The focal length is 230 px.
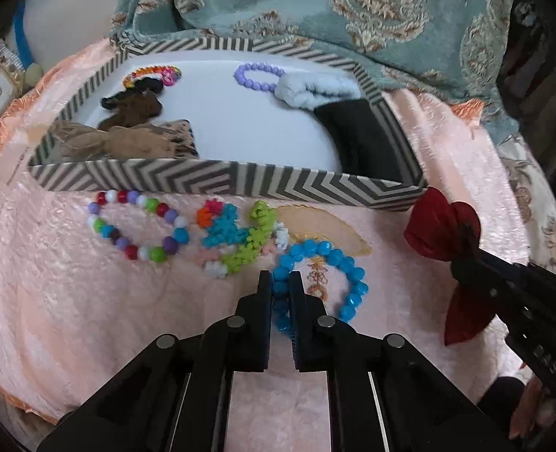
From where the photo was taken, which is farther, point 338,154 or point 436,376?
point 338,154

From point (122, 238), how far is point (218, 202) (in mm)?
69

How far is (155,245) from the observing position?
0.126m

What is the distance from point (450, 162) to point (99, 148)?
0.392 m

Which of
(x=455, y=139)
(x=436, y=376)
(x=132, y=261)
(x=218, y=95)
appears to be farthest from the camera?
(x=455, y=139)

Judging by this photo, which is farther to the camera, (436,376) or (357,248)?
(357,248)

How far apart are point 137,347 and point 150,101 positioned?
19.9 centimetres

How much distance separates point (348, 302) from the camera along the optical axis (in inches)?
5.09

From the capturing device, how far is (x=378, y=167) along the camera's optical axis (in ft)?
0.507

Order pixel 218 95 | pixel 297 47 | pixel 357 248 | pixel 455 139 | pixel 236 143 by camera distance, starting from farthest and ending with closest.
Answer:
pixel 455 139 > pixel 297 47 > pixel 218 95 > pixel 236 143 > pixel 357 248

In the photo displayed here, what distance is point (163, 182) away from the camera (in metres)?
0.131

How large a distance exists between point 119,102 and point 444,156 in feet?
1.285

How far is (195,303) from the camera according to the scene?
116mm

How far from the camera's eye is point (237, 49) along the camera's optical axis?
228 mm

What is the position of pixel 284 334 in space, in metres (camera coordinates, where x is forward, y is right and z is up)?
(0.117, 0.003, -0.061)

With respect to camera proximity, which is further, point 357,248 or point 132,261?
point 357,248

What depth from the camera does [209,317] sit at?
11.4 cm

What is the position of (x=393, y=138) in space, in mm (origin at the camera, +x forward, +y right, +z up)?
(188, 112, 84)

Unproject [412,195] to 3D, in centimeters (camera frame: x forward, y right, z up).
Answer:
(15.2, 10.4, 2.4)

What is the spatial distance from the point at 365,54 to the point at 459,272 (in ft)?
1.274

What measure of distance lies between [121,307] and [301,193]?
5.35 inches

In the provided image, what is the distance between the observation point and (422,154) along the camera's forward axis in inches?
8.21

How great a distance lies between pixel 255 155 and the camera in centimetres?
17.3
